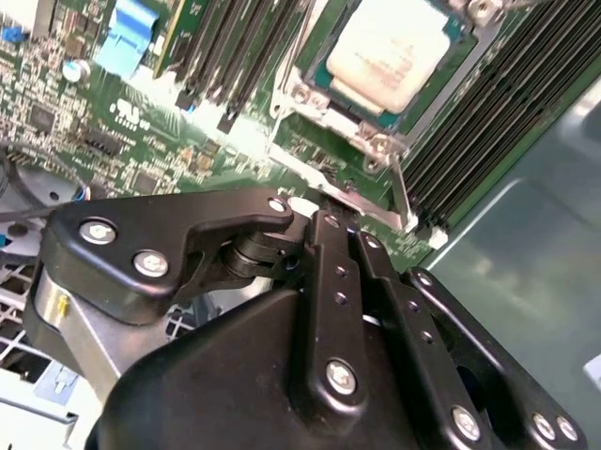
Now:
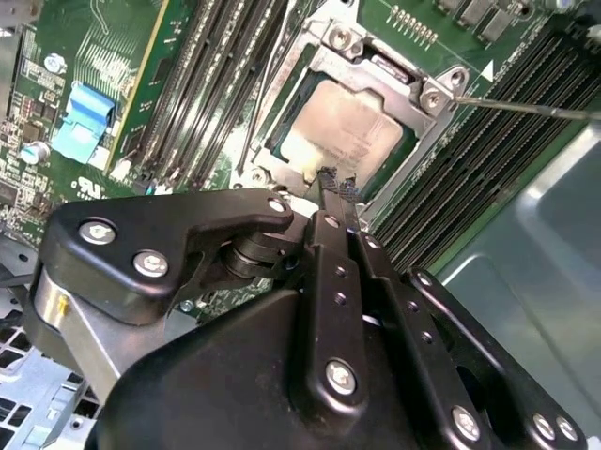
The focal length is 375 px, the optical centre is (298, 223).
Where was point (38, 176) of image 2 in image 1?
[76, 99]
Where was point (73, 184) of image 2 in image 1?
[112, 107]
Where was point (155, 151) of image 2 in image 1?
[198, 68]
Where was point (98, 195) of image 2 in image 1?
[136, 119]
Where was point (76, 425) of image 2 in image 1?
hidden
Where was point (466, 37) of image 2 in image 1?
out of view
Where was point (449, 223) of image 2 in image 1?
[489, 148]
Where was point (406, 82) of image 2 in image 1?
out of view
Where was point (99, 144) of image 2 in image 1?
[141, 62]
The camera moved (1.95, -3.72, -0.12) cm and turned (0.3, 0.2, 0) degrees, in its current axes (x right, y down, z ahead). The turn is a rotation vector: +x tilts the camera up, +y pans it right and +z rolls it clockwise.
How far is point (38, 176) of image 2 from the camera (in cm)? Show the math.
Match in image 1: (76, 99)
Lens distortion: small
Without the rotation = (76, 99) rotated by (-0.3, -0.2, 0) degrees = (75, 101)
Disparity in y = 101 - 176 = -75 px
Pixels from centre = 101 - 223 = -122 px
Depth = (focal length · move down - pixels from centre · move ahead) / disparity = (375 · (-3.72) - (-122) · (-0.12)) / (-75) = (-1395 - 14.64) / (-75) = -1409.64 / (-75) = 18.8 cm
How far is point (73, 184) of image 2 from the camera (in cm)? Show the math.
Match in image 1: (112, 107)
Lens distortion: small
Without the rotation = (112, 107) rotated by (-0.3, -0.2, 0) degrees = (111, 109)
Disparity in y = 109 - 184 = -75 px
Pixels from centre = 109 - 223 = -114 px
Depth = (focal length · move down - pixels from centre · move ahead) / disparity = (375 · (-3.72) - (-114) · (-0.12)) / (-75) = (-1395 - 13.68) / (-75) = -1408.68 / (-75) = 18.8 cm
